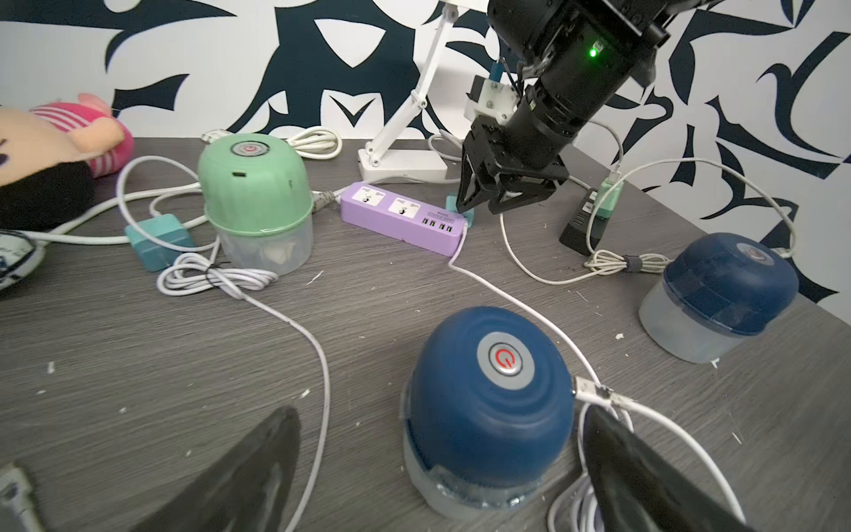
(1) For the TCP to reach the mint green grinder @ [252, 174], what translation is needed in the TCP frame? I need it in m.
Solution: Left 0.144m, then up 0.035m, then forward 0.178m
(2) quick check: the blue grinder @ [489, 392] left or right of the tool tip
Solution: Right
(3) my fingertips and the purple power strip: how far apart? I need it in m.
Solution: 0.282m
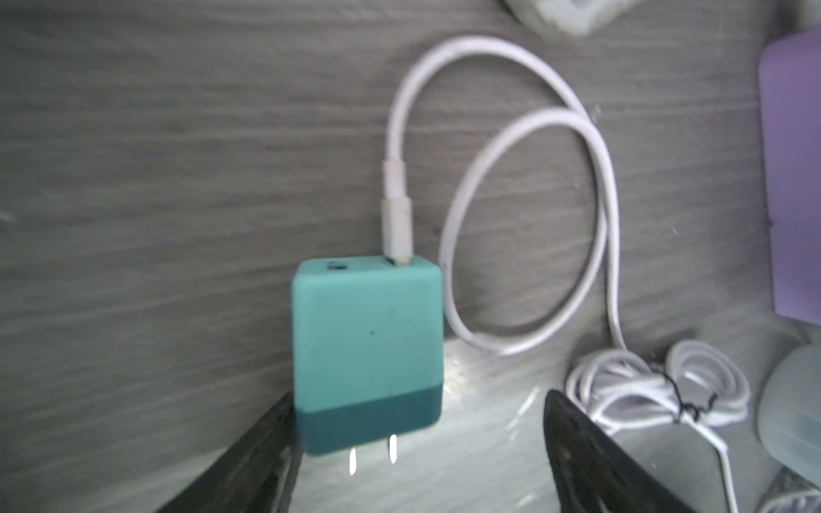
(4) For the TCP to reach the small teal cube plug adapter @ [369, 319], what translation is needed in the TCP frame? I need it in m.
Solution: Left 0.012m, then up 0.041m, then back 0.007m
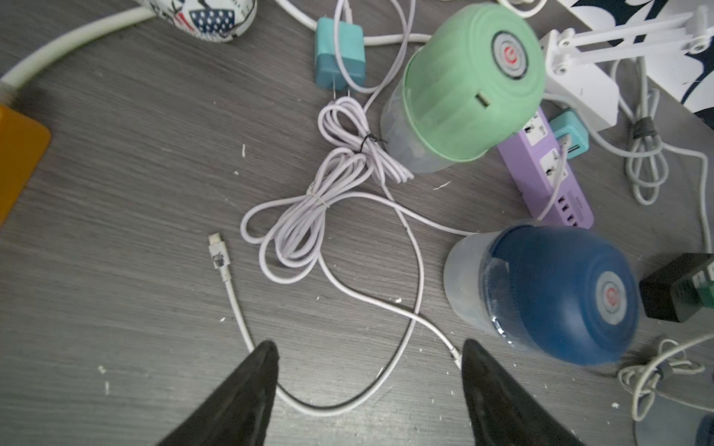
(5) For the TCP to reach the teal adapter @ [566, 124], what translation is needed in the TCP frame? I need it in m.
Solution: Right 0.232m, then up 0.045m, then forward 0.235m
